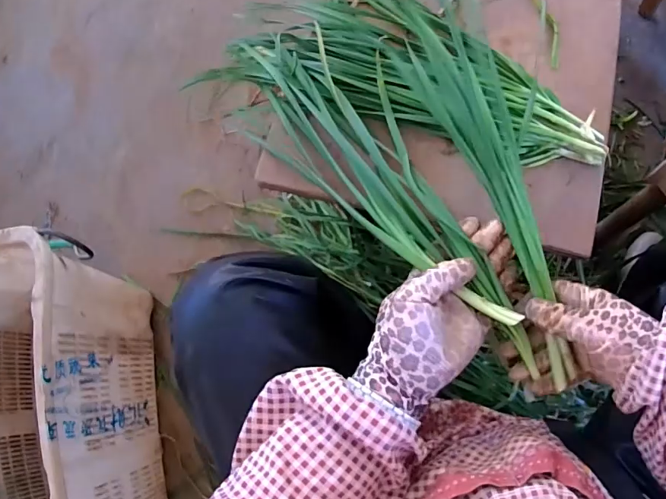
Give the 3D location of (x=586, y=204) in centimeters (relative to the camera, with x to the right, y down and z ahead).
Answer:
(24.3, -4.7, 40.6)

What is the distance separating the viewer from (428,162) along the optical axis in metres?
0.45

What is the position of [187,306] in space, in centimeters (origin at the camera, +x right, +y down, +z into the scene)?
(-12.0, 4.3, 36.6)

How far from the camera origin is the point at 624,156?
74.8 centimetres

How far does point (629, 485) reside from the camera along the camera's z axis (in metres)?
0.29

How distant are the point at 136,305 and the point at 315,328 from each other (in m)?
0.55

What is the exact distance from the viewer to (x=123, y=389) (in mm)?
736

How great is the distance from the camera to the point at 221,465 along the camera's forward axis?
1.146 feet

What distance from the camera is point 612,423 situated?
1.145 ft

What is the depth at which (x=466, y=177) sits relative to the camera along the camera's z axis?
43.9 cm

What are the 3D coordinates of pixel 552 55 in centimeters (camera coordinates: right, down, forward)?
(22.6, -22.1, 44.1)

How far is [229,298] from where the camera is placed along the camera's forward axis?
14.38 inches

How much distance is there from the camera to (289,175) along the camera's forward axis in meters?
0.46
